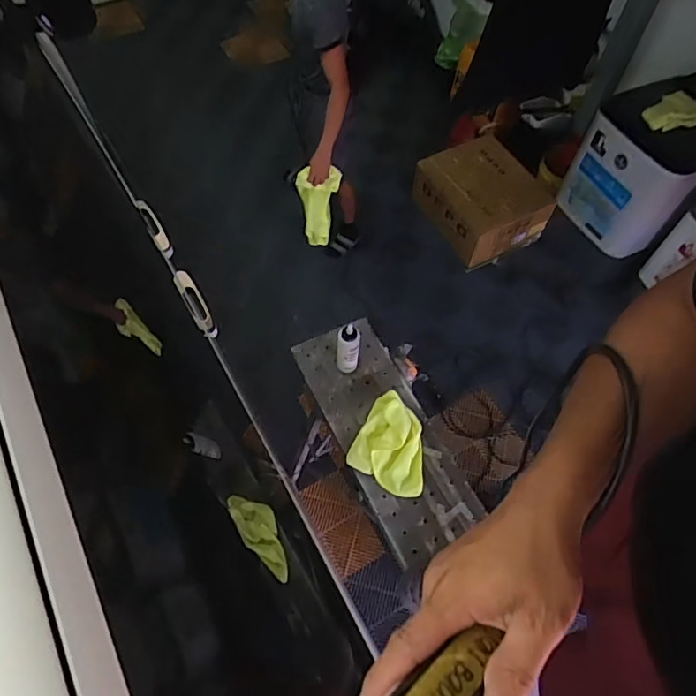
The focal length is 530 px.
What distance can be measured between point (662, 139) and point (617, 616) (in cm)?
191.1

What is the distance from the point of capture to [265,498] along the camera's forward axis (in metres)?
1.228

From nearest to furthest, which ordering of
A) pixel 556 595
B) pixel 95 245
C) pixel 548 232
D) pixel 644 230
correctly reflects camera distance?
pixel 556 595 → pixel 95 245 → pixel 644 230 → pixel 548 232

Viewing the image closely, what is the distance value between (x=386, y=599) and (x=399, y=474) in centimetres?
90.3

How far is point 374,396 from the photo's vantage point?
1.450 metres

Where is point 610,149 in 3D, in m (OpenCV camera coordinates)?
(0.994, -0.750, 2.015)

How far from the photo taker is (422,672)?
0.277m

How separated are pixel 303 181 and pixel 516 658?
6.094ft

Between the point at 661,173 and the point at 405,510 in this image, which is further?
the point at 661,173

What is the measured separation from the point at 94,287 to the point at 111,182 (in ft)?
1.021

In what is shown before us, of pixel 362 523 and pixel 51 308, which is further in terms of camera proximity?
pixel 362 523

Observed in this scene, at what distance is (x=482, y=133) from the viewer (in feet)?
8.306

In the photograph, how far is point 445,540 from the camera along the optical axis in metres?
1.258

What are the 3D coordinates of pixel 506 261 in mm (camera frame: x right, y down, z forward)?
(759, -416, 2549)

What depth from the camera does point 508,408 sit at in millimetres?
2294

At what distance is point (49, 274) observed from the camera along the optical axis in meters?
1.344

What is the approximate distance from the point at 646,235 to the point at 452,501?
5.085 ft

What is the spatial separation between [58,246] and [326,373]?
30.05 inches

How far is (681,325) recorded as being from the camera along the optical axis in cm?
36.7

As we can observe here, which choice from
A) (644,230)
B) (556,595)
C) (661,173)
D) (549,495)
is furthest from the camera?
(644,230)

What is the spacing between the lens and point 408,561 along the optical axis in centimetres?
123.1

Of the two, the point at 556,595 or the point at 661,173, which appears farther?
the point at 661,173

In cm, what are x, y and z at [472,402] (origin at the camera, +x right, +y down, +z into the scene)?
(53.5, 23.2, 227.8)
